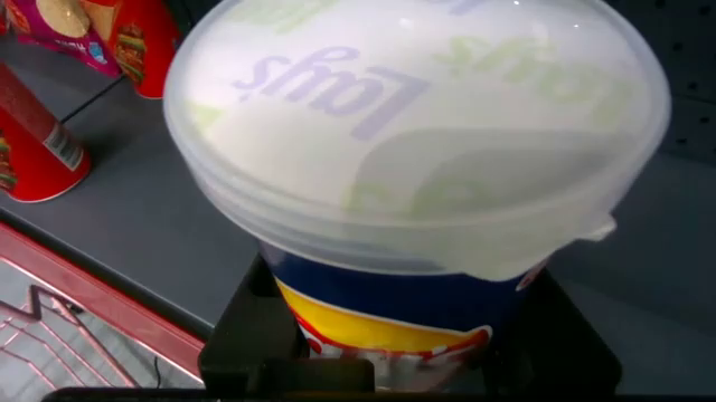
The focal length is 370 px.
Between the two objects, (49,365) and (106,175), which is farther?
(49,365)

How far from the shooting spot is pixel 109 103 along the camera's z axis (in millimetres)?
363

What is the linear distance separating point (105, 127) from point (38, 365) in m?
1.159

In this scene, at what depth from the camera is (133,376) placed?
105.5cm

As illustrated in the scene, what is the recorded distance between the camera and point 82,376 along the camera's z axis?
1064 millimetres

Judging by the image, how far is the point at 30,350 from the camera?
3.596 ft

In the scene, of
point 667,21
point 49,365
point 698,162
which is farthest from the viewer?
point 49,365

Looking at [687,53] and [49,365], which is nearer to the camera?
[687,53]

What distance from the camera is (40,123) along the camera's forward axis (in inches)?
10.63

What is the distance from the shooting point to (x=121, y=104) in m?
0.362

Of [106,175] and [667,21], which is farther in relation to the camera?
[106,175]

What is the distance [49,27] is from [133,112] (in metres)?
0.146

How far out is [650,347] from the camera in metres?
0.223

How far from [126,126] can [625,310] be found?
42.6 centimetres

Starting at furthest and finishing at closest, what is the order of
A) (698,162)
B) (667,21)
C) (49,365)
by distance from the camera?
(49,365) > (698,162) > (667,21)

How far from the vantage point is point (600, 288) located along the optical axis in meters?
0.246

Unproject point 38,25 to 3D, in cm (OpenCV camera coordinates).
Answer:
(-33.7, -18.9, 38.6)

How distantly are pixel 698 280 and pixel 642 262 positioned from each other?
0.110ft

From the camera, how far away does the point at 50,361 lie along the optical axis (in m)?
1.087

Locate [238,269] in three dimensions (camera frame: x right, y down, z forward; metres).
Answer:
(-0.084, 0.046, 0.256)

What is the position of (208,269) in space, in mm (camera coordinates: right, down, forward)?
(-105, 46, 256)

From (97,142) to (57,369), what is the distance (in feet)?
3.701

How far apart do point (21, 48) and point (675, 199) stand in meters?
0.695
